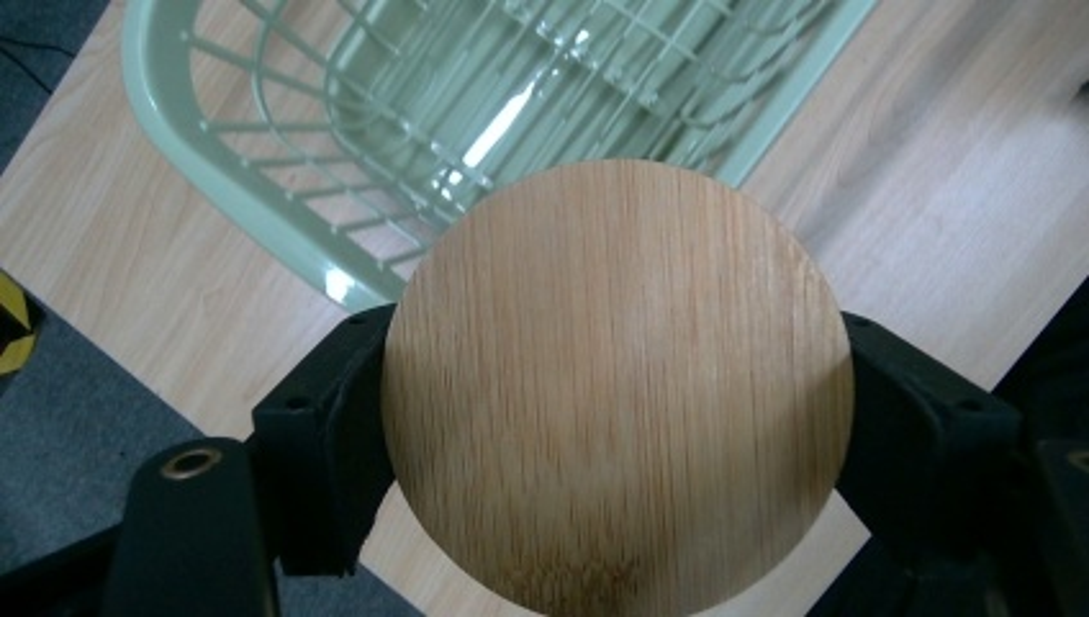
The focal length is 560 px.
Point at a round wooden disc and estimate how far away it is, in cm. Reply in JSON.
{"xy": [617, 394], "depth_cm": 7.1}
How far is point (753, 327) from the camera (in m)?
0.070
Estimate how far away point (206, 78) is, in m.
0.371
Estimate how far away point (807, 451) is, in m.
0.071
